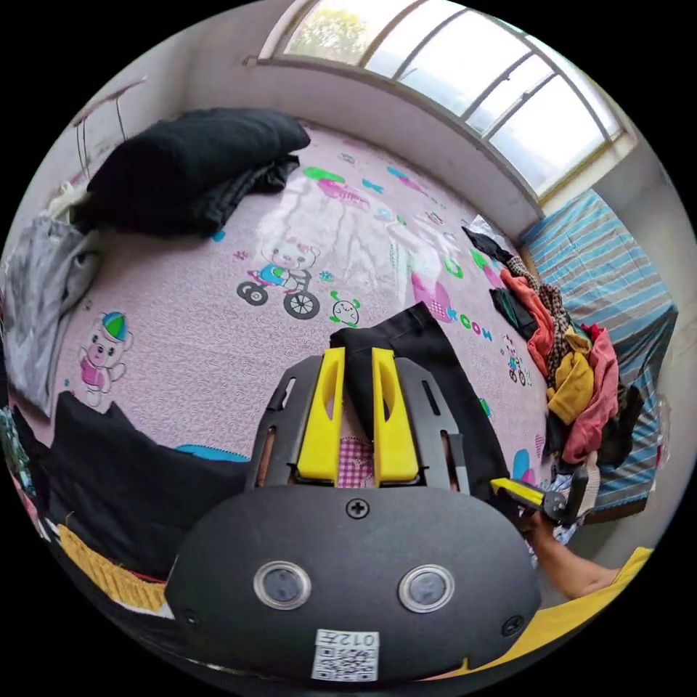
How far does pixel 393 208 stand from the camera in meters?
0.619

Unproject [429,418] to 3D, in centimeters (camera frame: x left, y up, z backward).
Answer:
(-3.1, -2.7, -7.9)

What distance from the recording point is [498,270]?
0.851 m

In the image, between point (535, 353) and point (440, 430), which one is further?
point (535, 353)

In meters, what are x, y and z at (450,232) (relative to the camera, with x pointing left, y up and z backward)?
(-0.427, 0.528, -0.748)

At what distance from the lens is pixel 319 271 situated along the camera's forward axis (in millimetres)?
376

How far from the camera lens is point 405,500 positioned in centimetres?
4.8

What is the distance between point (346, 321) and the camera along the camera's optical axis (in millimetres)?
358

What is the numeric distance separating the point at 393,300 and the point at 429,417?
380 millimetres

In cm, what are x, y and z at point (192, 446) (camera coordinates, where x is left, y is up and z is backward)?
(20.7, -12.0, -19.9)

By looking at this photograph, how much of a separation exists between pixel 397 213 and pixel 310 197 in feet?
1.036

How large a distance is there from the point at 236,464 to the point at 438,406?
8.81 inches

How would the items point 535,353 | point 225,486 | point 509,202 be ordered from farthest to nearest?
point 509,202, point 535,353, point 225,486

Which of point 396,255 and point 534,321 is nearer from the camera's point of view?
point 396,255

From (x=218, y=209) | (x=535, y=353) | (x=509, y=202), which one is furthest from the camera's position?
(x=509, y=202)

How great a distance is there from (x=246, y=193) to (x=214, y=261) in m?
0.254

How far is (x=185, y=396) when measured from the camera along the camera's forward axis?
21.6 centimetres

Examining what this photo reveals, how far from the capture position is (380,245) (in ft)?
1.599

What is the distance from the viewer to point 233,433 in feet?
0.750

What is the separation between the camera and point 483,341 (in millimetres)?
530

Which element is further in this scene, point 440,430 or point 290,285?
point 290,285

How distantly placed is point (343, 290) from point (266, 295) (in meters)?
0.144

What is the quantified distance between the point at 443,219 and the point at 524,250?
1398 mm
